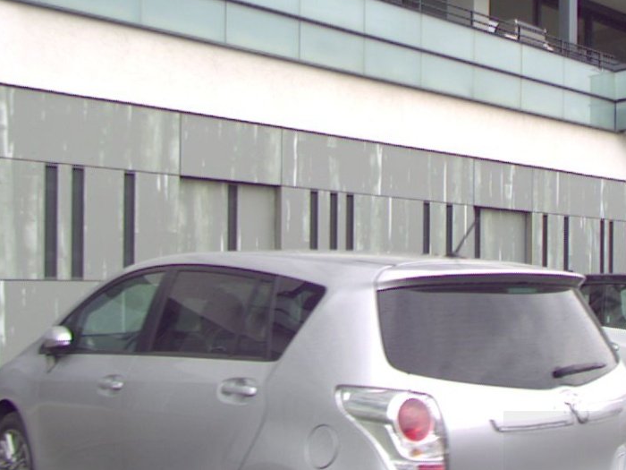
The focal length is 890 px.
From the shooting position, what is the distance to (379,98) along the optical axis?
13.1m

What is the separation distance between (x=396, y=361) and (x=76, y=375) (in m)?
2.32

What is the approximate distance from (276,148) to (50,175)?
3133 mm

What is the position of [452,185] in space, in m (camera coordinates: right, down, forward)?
(2.20, -0.74, 14.06)

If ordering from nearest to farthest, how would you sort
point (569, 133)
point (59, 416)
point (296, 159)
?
point (59, 416)
point (296, 159)
point (569, 133)

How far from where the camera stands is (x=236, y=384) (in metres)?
3.69

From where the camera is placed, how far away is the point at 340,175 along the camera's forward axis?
1255 centimetres

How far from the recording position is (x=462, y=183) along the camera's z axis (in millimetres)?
14155

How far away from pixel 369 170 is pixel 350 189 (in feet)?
1.58

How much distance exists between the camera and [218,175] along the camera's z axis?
36.9 feet

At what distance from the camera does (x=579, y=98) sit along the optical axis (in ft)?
53.9

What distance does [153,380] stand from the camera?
4.17 m

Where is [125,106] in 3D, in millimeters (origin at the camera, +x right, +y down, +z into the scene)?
(-2179, -1435, 10496)

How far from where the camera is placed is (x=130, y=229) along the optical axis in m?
10.5

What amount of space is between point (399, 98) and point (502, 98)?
2579 millimetres

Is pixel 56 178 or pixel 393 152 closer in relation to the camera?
pixel 56 178

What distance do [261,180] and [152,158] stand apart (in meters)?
1.62

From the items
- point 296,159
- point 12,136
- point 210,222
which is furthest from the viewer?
point 296,159

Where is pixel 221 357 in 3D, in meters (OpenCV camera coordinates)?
(-0.40, 0.51, 3.83)

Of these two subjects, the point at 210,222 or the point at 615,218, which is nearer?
the point at 210,222

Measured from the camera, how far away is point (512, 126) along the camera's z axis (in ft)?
49.3

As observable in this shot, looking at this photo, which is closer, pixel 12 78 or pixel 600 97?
pixel 12 78

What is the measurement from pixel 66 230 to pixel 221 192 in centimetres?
222
